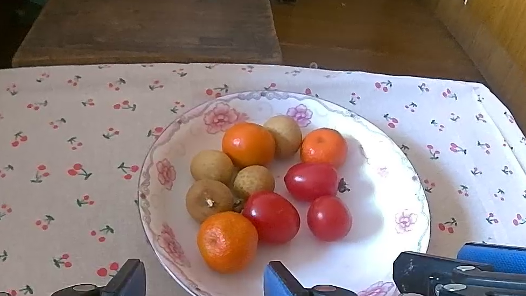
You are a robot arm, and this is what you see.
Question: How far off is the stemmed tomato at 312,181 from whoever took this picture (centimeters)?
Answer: 24.8 centimeters or so.

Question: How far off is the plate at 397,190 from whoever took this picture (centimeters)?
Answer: 25.3 centimeters or so.

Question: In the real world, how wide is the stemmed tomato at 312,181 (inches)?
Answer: 1.3 inches

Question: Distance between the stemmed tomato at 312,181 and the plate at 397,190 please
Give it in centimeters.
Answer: About 6.4 centimeters, straight-line.

